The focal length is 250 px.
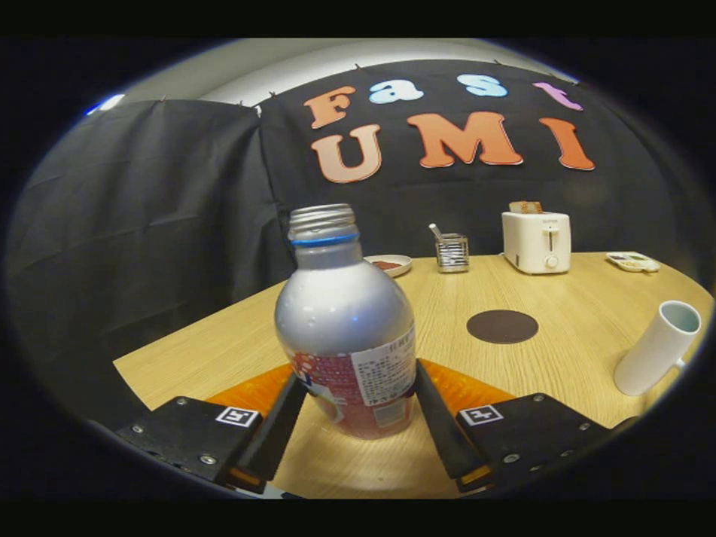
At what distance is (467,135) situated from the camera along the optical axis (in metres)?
0.73

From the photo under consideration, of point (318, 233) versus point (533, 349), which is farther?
point (533, 349)

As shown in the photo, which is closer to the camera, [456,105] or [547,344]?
[547,344]

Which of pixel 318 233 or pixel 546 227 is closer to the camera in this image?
pixel 318 233

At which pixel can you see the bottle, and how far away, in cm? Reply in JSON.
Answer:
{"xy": [346, 321], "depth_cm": 9.7}

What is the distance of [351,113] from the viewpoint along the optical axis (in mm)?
905

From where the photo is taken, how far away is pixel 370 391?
106 mm

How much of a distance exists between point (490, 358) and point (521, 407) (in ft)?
0.69

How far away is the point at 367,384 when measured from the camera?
4.10 inches

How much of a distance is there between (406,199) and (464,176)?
26.2 centimetres

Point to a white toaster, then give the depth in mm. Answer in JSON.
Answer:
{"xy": [537, 240], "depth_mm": 438}

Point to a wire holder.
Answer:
[452, 252]

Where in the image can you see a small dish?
(398, 260)

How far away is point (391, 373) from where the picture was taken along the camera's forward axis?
10.7 cm

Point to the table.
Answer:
(226,344)

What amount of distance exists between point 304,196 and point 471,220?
0.80m

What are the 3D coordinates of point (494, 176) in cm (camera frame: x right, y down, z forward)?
(49.5, -38.8, 74.2)

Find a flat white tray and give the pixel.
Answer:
(632,261)

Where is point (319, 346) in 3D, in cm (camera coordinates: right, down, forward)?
(-1.6, 3.7, 9.7)

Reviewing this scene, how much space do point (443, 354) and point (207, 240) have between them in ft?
3.31

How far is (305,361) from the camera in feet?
0.34

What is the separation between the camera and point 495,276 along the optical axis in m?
0.52

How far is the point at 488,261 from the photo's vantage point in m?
0.63
